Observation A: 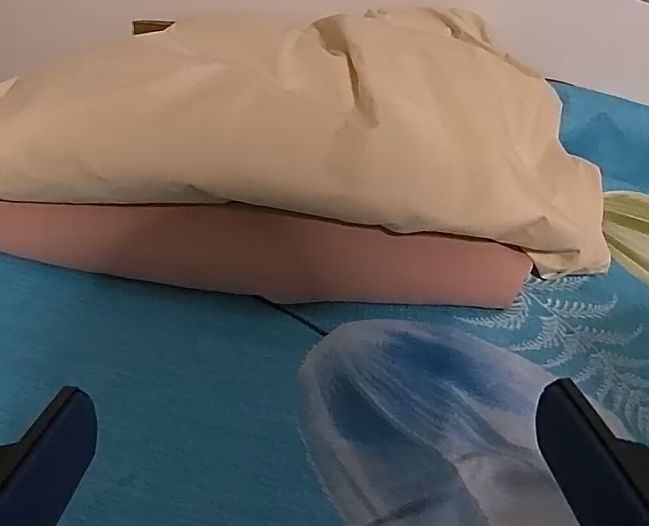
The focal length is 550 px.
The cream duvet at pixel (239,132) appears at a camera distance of 23.6 cm.
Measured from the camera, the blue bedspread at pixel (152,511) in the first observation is 17.0 cm away.
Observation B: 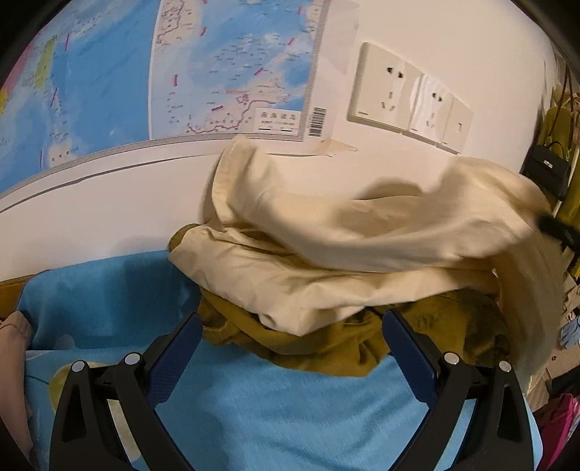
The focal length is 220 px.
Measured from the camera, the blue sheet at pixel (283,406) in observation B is 14.5 cm away.
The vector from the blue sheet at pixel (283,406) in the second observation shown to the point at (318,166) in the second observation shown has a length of 21.3 cm.
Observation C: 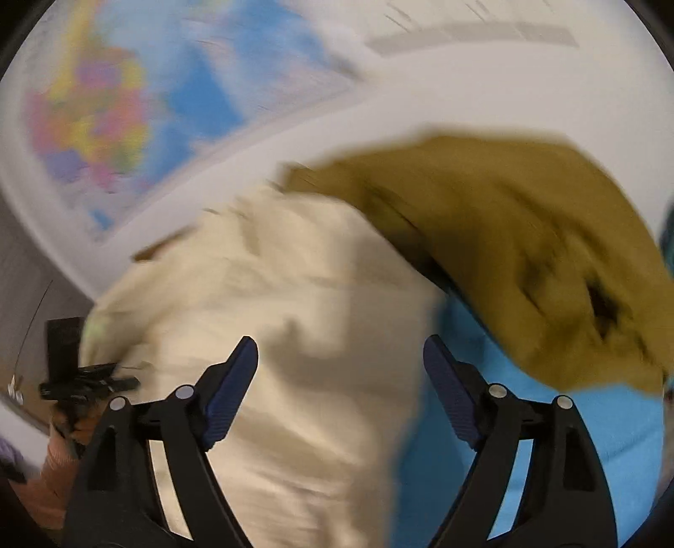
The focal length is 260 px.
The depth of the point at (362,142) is 32.2 cm.
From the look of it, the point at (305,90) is 27.0 cm from the camera.
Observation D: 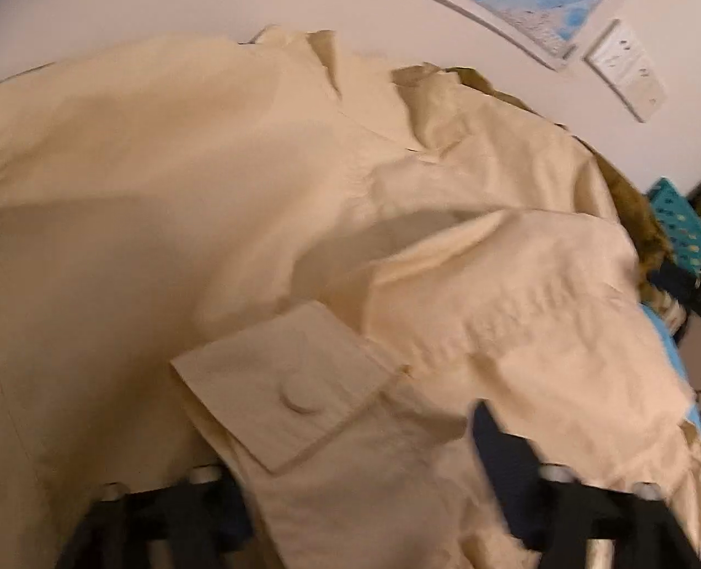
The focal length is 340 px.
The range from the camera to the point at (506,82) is 28.8 cm.
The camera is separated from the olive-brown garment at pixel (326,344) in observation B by 14.3 cm.
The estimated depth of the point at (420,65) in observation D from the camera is 25.6 cm.
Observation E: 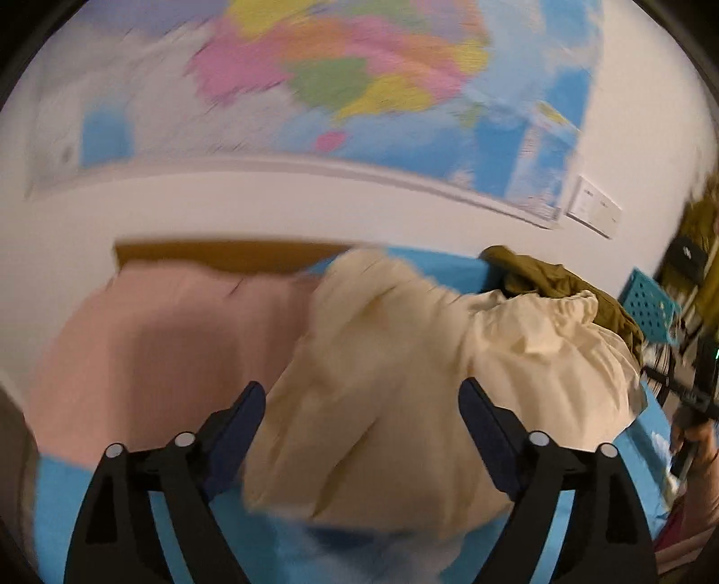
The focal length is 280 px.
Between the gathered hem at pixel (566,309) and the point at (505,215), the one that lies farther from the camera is the point at (505,215).
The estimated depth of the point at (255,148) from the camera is 25.3 cm.
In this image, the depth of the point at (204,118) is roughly 21.2 cm.
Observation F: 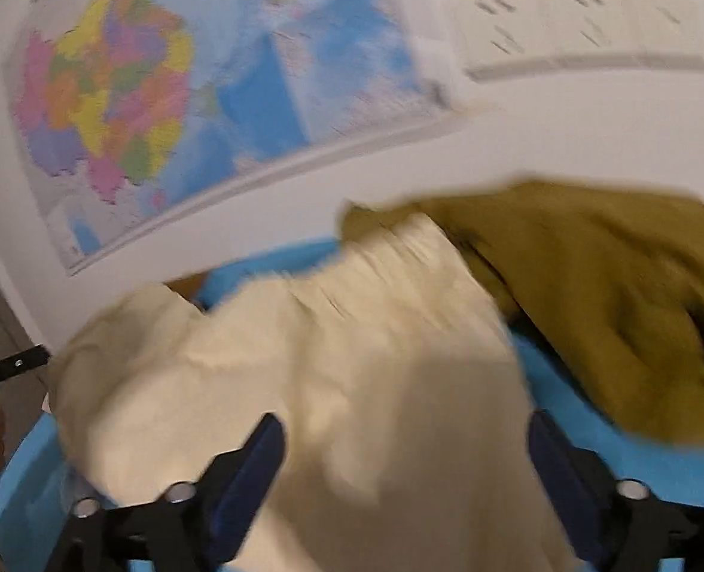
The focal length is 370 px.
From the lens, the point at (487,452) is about 14.2 cm away.
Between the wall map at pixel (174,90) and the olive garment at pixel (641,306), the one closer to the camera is the olive garment.
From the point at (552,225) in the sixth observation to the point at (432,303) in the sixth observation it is 8.3 cm.
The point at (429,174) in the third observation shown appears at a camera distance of 19.6 cm.
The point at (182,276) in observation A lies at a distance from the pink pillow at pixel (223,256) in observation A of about 2.2 cm.
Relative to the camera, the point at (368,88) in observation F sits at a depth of 31.6 cm.
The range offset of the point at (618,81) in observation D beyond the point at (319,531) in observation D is 21.5 cm.
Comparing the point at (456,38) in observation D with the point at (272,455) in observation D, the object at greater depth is the point at (456,38) in observation D.
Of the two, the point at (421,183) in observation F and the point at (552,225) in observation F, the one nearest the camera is the point at (552,225) in observation F.
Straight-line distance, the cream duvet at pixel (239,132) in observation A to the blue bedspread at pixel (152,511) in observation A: 16.1 cm.
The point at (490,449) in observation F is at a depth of 14.2 cm.
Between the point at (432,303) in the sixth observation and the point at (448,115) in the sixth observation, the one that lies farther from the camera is the point at (448,115) in the sixth observation.
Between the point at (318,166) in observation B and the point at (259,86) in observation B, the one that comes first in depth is the point at (259,86) in observation B.
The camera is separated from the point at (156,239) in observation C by 56.0 cm.
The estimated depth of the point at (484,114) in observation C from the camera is 25.1 cm.
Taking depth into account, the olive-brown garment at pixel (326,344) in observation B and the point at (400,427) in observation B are 12.0 cm apart.
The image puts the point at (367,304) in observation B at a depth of 13.9 cm.
